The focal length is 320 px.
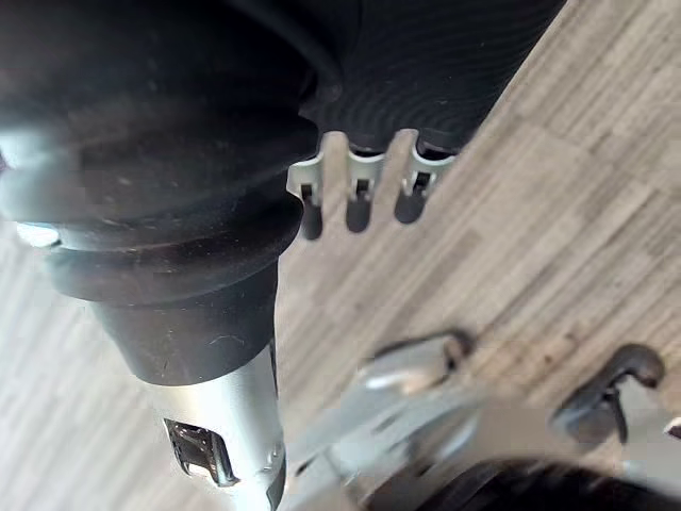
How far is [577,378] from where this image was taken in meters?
0.456

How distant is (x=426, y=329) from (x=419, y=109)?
0.479m

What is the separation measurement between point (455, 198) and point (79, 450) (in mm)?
1078

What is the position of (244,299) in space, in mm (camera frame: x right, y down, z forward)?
(-18, 6, 63)

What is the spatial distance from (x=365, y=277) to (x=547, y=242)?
0.274m

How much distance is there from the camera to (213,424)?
0.072m

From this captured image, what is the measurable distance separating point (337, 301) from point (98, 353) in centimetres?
65.2

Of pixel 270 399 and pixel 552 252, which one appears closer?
pixel 270 399

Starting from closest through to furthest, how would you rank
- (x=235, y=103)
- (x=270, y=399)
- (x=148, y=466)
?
(x=235, y=103), (x=270, y=399), (x=148, y=466)

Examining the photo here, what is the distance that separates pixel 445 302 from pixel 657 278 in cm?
27.2

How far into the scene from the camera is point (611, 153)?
442 mm

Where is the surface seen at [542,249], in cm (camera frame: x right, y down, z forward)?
(30.3, -2.7, 47.0)

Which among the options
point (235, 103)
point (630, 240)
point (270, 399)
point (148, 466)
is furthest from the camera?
point (148, 466)

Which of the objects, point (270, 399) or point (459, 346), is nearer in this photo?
point (270, 399)

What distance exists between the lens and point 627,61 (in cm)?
43.3

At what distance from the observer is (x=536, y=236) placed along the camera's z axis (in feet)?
1.547

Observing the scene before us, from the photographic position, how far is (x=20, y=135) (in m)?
0.039

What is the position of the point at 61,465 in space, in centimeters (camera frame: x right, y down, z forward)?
(-73.3, 53.1, 84.8)

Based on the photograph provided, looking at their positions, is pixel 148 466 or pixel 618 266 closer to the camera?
pixel 618 266

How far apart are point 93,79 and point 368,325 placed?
1.763 feet

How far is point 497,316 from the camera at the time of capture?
48.8 centimetres

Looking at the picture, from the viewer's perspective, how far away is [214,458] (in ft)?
0.251

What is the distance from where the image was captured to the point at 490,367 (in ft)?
1.610
